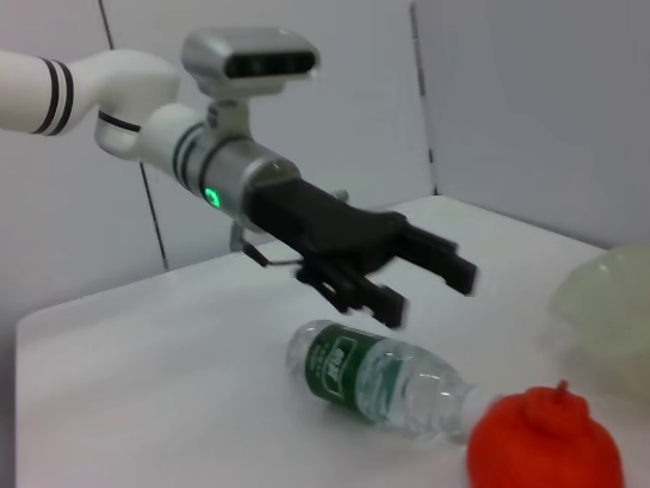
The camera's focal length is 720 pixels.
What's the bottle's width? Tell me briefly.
2.4 inches
